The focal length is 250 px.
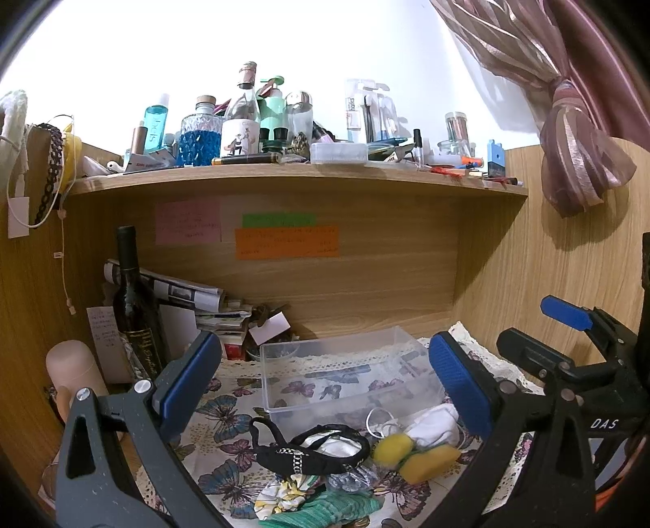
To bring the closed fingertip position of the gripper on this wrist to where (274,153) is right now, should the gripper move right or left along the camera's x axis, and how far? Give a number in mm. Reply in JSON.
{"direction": "left", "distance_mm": 54}

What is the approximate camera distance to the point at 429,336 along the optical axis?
0.606 m

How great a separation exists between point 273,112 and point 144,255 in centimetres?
38.4

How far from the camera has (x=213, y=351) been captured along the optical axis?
95 mm

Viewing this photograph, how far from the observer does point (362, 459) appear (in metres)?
0.196

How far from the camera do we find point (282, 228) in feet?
1.588

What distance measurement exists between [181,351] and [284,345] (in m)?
0.182

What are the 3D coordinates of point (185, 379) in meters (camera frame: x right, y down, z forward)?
(-0.049, 0.041, 0.071)

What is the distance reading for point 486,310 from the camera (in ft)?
1.560

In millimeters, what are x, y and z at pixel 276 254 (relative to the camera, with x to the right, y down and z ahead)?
(-97, -17, 491)

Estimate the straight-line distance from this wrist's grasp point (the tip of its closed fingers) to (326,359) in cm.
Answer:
34.9

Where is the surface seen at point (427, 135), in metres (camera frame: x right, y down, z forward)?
(0.255, -0.316, 0.528)

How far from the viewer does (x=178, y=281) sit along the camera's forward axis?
1.115 feet

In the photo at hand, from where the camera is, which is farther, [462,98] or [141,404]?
[462,98]

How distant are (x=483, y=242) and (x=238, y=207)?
531 millimetres

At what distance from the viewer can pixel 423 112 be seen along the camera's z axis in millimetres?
514

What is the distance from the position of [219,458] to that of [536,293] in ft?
1.868

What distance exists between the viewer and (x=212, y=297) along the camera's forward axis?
0.351 metres

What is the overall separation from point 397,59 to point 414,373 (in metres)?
0.735

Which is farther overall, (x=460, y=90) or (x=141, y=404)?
(x=460, y=90)

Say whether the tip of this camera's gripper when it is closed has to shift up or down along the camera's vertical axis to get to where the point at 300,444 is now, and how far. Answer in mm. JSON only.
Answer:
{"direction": "down", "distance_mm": 173}

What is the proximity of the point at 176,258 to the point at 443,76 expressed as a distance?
2.711 ft

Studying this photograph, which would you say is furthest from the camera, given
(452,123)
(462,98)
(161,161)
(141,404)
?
(462,98)

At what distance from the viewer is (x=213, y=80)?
1.321 ft

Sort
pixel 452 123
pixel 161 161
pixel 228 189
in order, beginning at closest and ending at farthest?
1. pixel 161 161
2. pixel 228 189
3. pixel 452 123

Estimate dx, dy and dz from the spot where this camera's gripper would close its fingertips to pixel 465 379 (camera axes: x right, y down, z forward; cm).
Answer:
(5.2, 0.8, -5.7)
